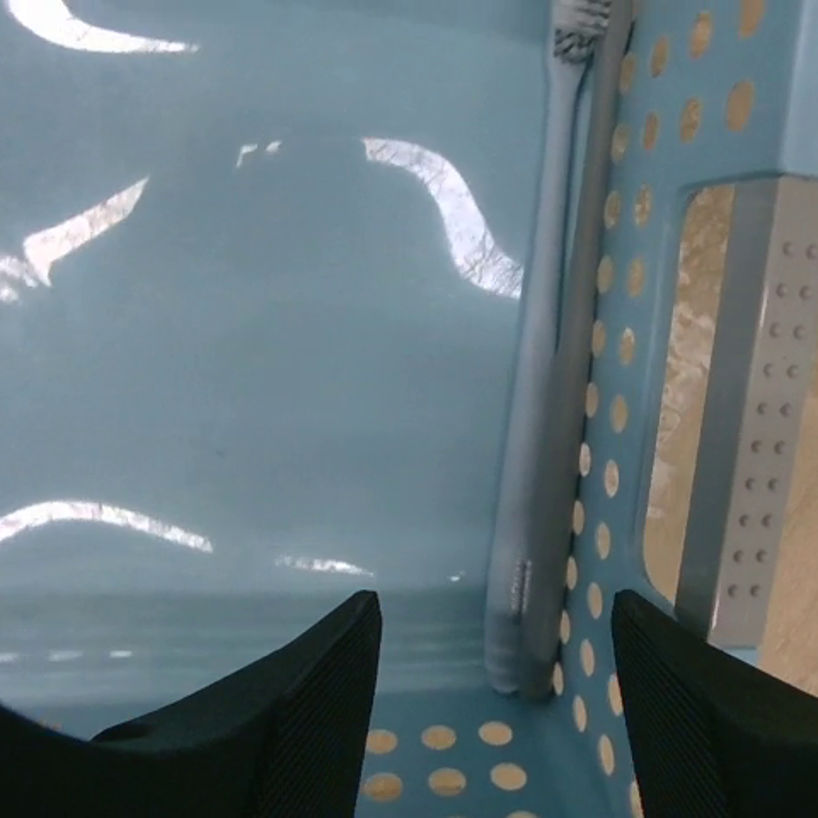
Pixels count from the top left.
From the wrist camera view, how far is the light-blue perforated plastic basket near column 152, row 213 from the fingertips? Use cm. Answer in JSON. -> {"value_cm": 11.5}
